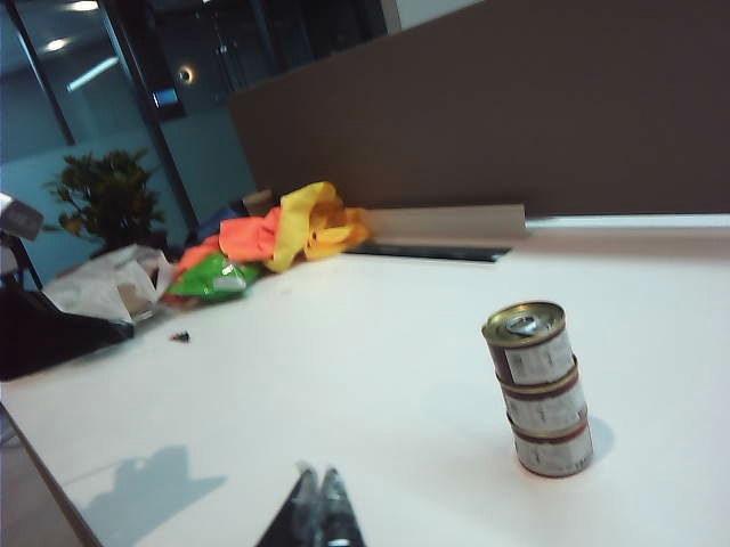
> Please report the distance between the lens and the spot at pixel <617, 119>. Tell me briefly.
Looks like 66.4cm.
> Does the spot at pixel <227, 484> or the spot at pixel <143, 45> sit farther from the camera? Tell me briefly.
The more distant is the spot at pixel <143, 45>.
> Can you measure the spot at pixel <143, 45> to the spot at pixel <504, 385>? Tell me briefly.
Approximately 402.5cm.
> Judging from the image, how far is the spot at pixel <617, 119> from the spot at pixel <499, 122>? Tell me briefly.
Looks like 17.0cm.
> how far is it the spot at pixel <227, 484> to the spot at pixel <175, 124>
Tell me briefly.
Close to 379.0cm.
> How much distance separates the camera from the spot at pixel <499, 122>? Tell me briefly.
77.9cm, roughly.
> The spot at pixel <14, 501> further away than the spot at pixel <504, 385>?
Yes
